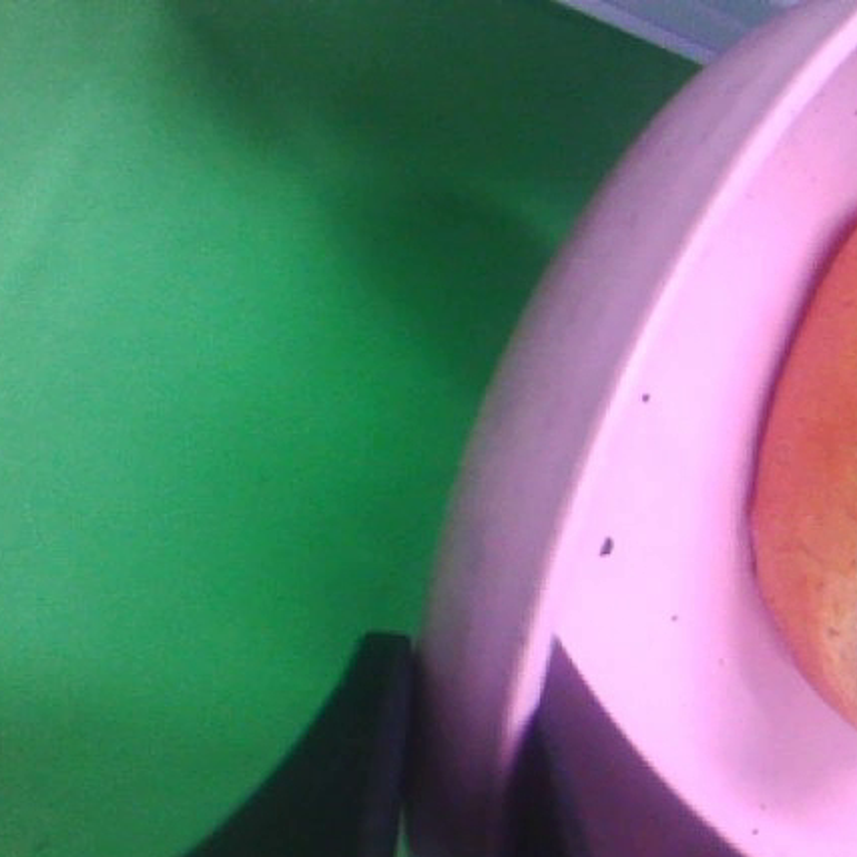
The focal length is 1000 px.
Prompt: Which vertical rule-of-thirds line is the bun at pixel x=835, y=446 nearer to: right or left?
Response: right

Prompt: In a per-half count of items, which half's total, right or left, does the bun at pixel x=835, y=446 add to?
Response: right

